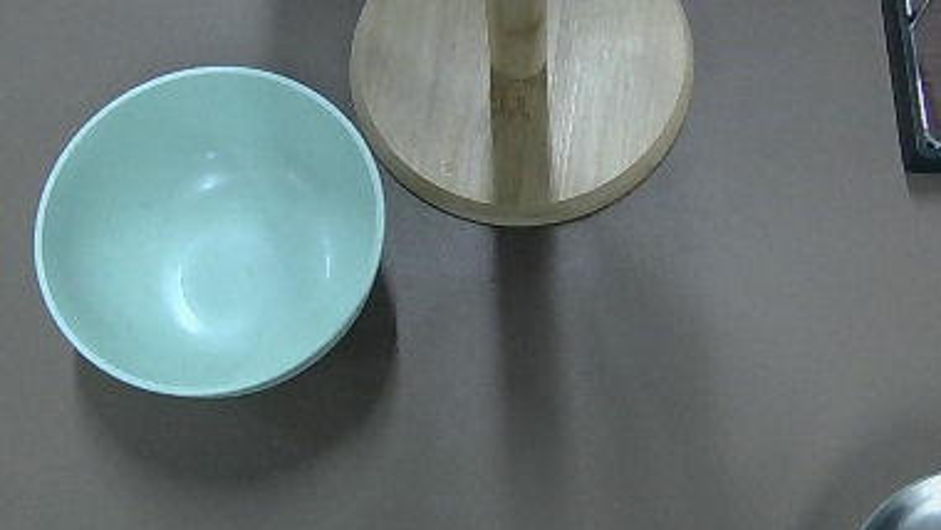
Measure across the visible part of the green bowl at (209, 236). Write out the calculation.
Real span ~ 13.5 cm
Opposite edges: (33, 232), (385, 232)
Apparent span = 385 - 33 = 352 px
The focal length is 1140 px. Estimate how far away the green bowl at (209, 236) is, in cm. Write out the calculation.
Distance from the camera = focal length * real span / apparent span = 1140 * 13.5 / 352 = 43.7 cm
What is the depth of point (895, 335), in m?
0.469
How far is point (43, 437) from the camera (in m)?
0.474
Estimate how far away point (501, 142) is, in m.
0.489
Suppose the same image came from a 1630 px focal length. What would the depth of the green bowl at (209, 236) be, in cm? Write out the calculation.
Distance from the camera = focal length * real span / apparent span = 1630 * 13.5 / 352 = 62.5 cm
